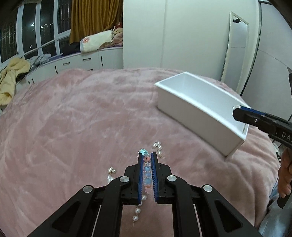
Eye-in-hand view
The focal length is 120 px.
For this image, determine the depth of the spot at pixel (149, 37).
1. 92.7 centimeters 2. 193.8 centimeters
1
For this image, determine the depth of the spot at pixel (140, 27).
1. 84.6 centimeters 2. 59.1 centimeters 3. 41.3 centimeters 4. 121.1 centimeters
1
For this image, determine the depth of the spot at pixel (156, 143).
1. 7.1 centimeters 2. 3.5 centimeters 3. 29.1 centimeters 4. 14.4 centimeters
3
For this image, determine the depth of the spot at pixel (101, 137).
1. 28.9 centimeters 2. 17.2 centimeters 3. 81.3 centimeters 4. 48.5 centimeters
1
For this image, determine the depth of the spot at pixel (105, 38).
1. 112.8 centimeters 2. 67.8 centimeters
1
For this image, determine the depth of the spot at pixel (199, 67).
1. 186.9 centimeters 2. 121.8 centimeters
2
